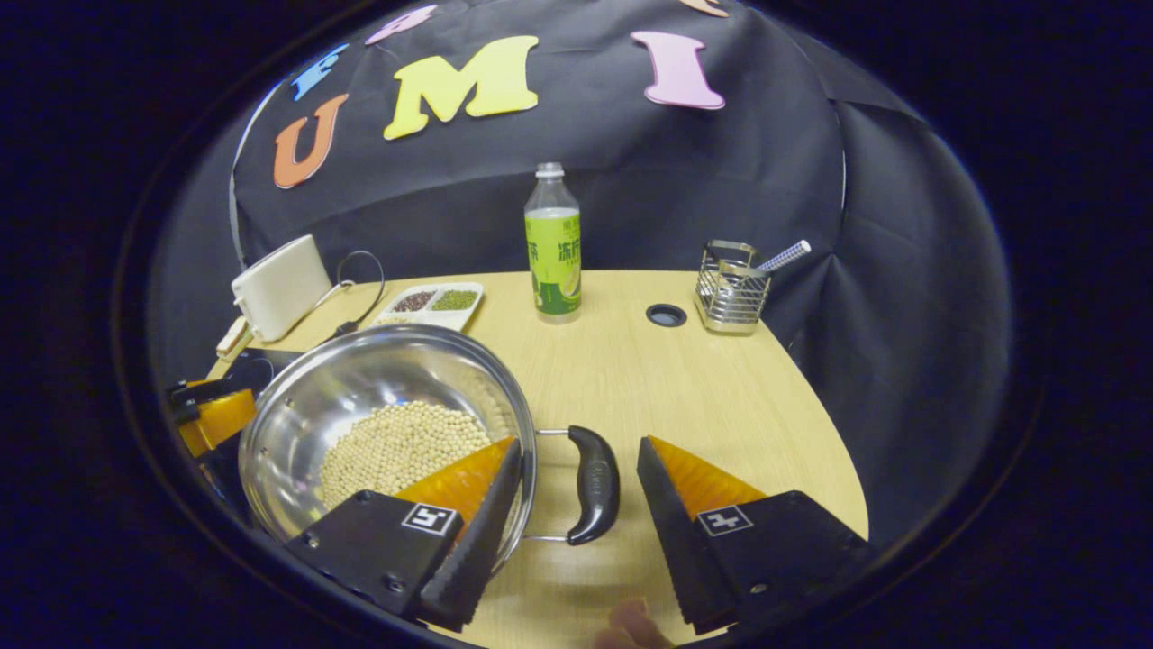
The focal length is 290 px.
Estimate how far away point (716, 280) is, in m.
0.305
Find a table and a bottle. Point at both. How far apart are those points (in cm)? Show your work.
Table: at (667, 397), depth ≈ 26.1 cm
Bottle: at (551, 243), depth ≈ 30.2 cm
Offset in the image plane ≈ 21.2 cm
Depth offset = 30.2 - 26.1 = 4.1 cm
Straight-line distance = sqrt(offset in the image plane^2 + depth offset^2) = sqrt(21.2^2 + 4.1^2) = 21.6 cm
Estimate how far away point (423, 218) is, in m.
0.528
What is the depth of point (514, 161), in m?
0.474
